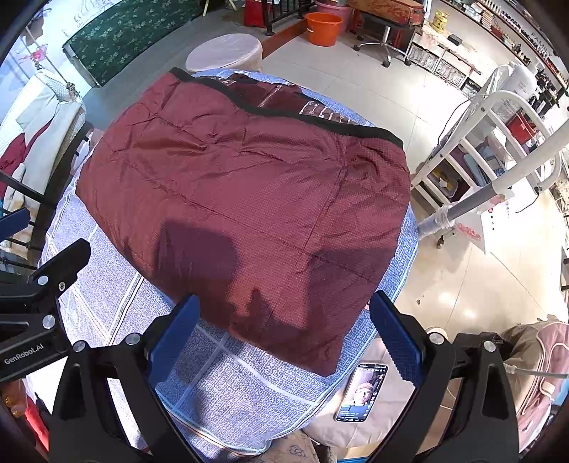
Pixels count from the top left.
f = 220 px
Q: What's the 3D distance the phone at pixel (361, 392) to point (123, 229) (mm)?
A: 505mm
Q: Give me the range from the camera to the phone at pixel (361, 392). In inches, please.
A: 13.4in
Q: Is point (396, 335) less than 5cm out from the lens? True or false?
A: false
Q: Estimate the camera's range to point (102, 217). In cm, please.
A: 23.4cm
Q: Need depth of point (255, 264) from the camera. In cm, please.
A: 19.3cm
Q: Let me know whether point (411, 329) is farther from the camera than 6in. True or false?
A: false
